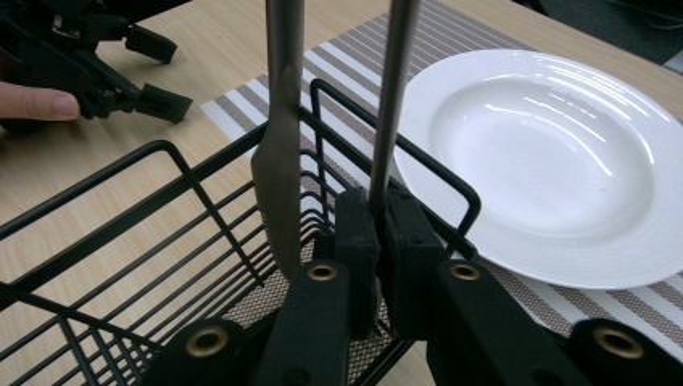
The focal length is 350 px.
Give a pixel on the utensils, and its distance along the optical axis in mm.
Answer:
(281, 127), 121 mm

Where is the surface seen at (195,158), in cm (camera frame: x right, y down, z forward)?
(-11.7, -2.8, 28.1)

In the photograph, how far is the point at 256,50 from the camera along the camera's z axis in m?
0.36

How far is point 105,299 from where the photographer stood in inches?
8.49

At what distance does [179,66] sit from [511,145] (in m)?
0.32

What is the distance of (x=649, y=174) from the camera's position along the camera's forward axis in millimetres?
237

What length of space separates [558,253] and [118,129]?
1.128ft

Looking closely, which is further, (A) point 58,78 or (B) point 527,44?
(B) point 527,44

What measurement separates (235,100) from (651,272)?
12.65 inches

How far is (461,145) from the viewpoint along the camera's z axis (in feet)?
0.90

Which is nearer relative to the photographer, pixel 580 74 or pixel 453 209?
pixel 453 209

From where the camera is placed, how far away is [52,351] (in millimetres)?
201

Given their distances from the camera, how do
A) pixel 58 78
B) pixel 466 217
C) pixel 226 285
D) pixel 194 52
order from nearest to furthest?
pixel 466 217, pixel 226 285, pixel 58 78, pixel 194 52

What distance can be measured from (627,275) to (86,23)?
1.319 ft

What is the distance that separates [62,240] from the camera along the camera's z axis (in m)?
0.24

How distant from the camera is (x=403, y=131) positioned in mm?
251

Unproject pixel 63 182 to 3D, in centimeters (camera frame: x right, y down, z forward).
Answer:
(-21.4, -0.8, 26.8)

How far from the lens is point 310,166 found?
0.28 metres
